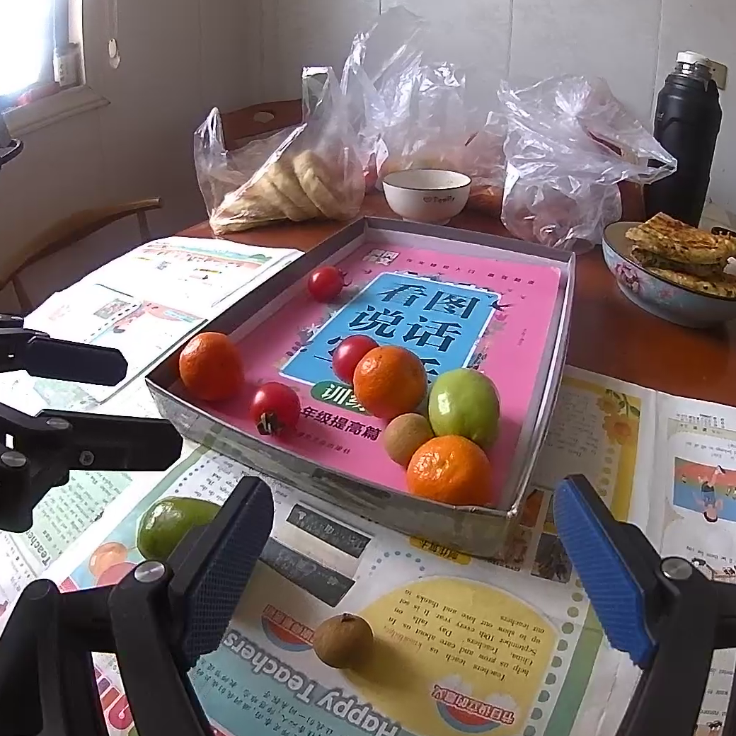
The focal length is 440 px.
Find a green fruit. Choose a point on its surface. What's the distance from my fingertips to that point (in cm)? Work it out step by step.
Where the fingertips would meet: pixel (420, 484), depth ≈ 12.9 cm
Green fruit: pixel (462, 398), depth ≈ 21.2 cm
Ahead = object depth - fingertip depth = 21.2 - 12.9 = 8.3 cm
Right of the fingertips ≈ 2.1 cm
Down from the fingertips ≈ -2.0 cm
Distance = √(ahead² + right² + down²) = √(8.3² + 2.1² + (-2.0)²) = 8.8 cm
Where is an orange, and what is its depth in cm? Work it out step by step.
Location: (450, 470)
Edges: (407, 470), (490, 470)
Size in pixels = 490 - 407 = 83 px
Actual size ≈ 3.6 cm
Depth = focal length · actual size / size in pixels = 440 · 3.6 / 83 = 19.1 cm
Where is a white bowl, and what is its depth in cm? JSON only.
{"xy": [430, 196], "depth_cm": 48.6}
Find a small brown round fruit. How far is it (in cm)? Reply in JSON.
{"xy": [344, 640], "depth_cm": 13.8}
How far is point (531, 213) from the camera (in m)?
0.470
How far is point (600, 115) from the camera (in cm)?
42.9
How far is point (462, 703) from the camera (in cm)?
13.4
